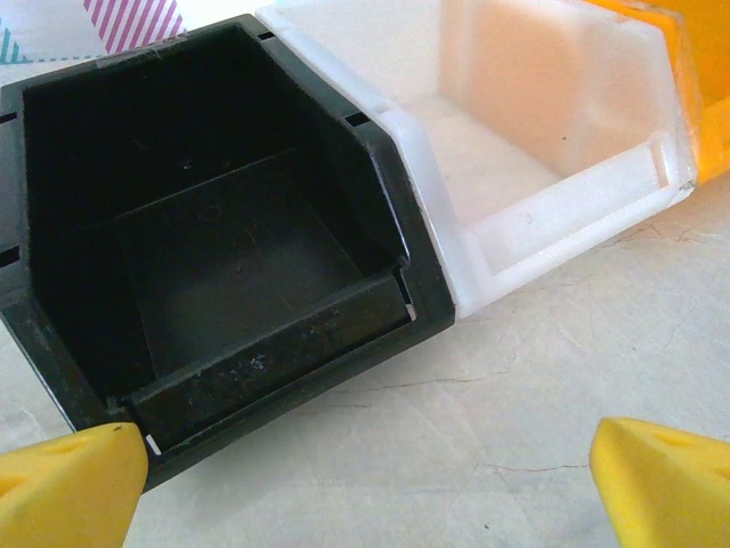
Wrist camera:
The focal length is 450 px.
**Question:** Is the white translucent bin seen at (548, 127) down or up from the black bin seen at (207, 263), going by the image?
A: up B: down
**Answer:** A

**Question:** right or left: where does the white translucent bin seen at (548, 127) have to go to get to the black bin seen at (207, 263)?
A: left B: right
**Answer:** A

